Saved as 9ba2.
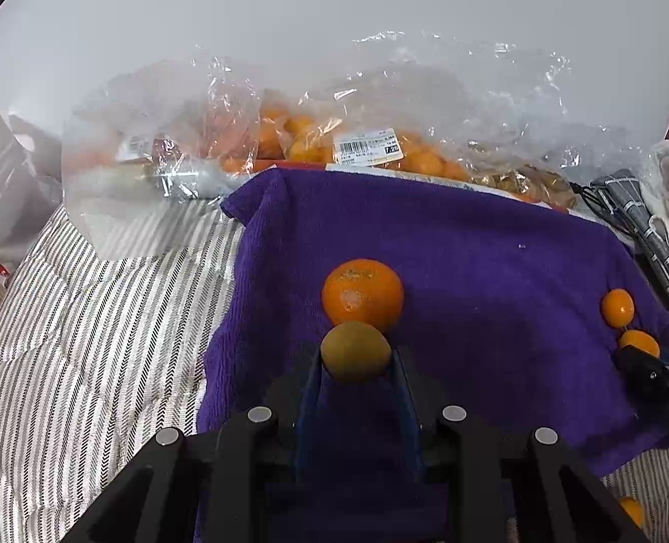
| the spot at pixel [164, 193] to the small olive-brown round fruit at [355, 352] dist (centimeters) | 20 |
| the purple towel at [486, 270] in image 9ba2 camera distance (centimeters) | 20 |
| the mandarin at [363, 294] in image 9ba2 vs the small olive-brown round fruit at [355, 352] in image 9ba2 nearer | small olive-brown round fruit |
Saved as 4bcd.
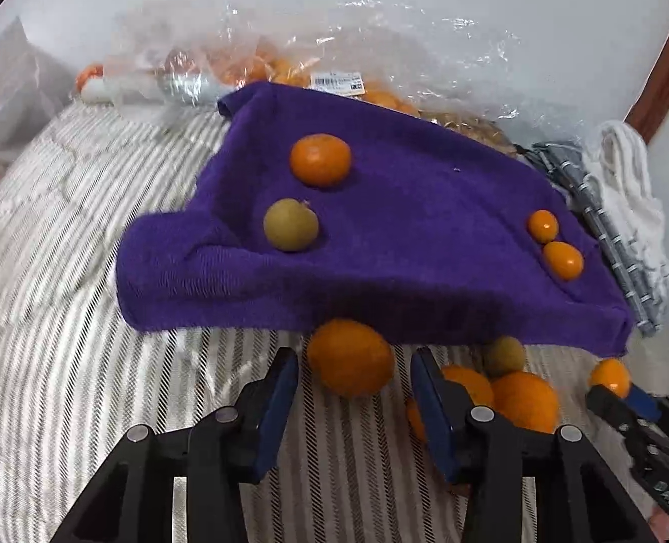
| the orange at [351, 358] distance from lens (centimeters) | 11 |
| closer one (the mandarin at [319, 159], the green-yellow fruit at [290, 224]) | green-yellow fruit |
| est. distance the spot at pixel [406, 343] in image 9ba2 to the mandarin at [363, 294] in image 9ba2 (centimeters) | 4 |
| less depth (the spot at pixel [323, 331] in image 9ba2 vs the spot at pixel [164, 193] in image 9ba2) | spot at pixel [323, 331] in image 9ba2 |
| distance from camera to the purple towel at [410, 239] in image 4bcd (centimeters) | 20 |
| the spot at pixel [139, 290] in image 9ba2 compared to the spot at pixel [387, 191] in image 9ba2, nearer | spot at pixel [139, 290] in image 9ba2 |
